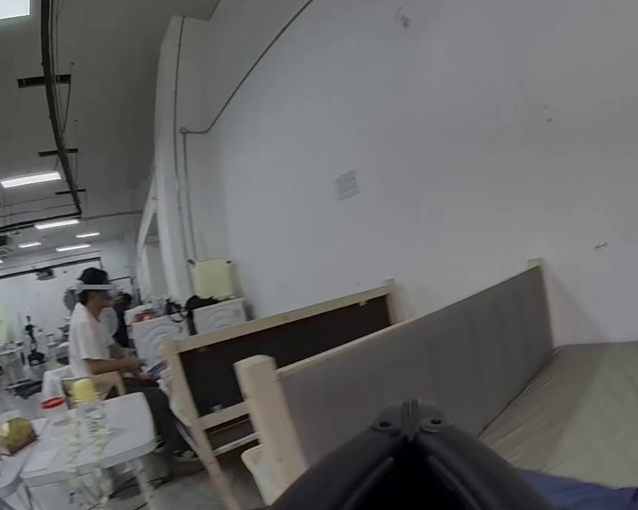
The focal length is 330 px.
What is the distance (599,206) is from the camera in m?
0.905

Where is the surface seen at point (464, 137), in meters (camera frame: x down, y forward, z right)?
(-0.556, 1.362, 0.643)

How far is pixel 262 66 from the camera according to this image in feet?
9.645

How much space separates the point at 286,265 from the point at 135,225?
524.9cm

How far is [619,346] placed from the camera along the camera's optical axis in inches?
32.08

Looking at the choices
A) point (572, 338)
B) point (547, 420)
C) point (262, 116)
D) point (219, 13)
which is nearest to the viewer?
point (547, 420)

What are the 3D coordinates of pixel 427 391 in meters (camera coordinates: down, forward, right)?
(0.284, 0.616, 0.213)

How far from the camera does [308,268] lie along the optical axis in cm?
256.6

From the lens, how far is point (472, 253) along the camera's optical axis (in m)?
1.406

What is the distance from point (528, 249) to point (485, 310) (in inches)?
23.25

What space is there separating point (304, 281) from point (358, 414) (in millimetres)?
2137

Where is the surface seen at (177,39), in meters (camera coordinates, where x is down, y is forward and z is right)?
(-3.225, 4.234, -2.377)

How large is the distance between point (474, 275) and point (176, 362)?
4.330 feet

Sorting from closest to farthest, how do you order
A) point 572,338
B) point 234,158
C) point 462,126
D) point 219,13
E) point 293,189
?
point 572,338 → point 462,126 → point 293,189 → point 234,158 → point 219,13

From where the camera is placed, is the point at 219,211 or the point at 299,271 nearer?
the point at 299,271

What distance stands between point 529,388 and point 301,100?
94.66 inches

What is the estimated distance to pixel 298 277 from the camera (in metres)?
2.730

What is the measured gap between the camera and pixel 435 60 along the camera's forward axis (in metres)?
1.427

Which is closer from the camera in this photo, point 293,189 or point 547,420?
point 547,420

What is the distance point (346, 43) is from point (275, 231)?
64.76 inches

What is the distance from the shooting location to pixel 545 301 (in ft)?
3.476

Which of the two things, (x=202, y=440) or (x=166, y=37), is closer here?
(x=202, y=440)

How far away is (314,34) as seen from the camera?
2242 millimetres
